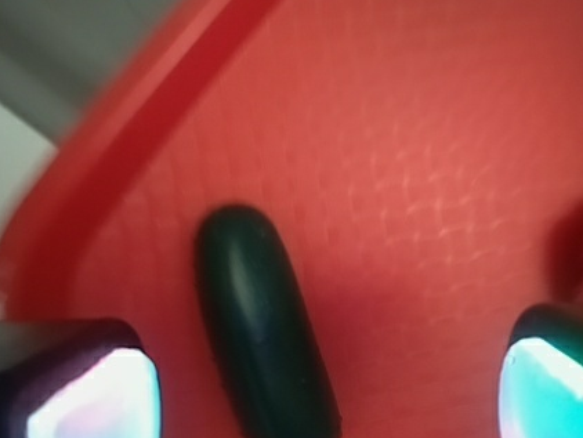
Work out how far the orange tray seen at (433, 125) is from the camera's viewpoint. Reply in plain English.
The distance between the lens and the orange tray seen at (433, 125) is 13.7 centimetres.
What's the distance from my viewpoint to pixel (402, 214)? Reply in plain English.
Pixel (402, 214) appears at a camera distance of 13.5 centimetres.
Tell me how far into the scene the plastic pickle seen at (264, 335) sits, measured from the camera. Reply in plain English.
Measured from the camera, the plastic pickle seen at (264, 335) is 11.3 centimetres away.
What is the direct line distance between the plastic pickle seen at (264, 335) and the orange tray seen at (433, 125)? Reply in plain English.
The distance from the plastic pickle seen at (264, 335) to the orange tray seen at (433, 125) is 8.0 centimetres.
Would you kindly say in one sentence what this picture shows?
The picture is a close-up of a dark green, cucumber-like object on a red tray, between the two fingertips of a gripper.
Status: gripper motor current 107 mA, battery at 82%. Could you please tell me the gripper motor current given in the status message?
The gripper motor current is 107 mA.
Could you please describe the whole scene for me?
A long, rounded, dark green object that looks like a cucumber or pickle lies on a red tray with a textured surface and a raised rim. The two fingertips of a gripper, with bright, glossy patches, reach in from the lower left and lower right. A blurry grey and white background shows beyond the rim at the upper left.
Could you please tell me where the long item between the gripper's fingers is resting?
On the textured red surface
